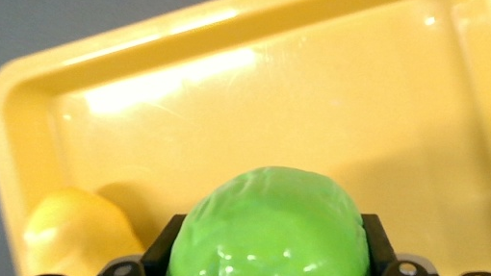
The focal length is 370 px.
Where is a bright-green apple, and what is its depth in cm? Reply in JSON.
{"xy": [266, 251], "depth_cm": 10.5}
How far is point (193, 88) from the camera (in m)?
0.252
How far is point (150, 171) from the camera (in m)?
0.256
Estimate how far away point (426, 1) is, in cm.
23.6
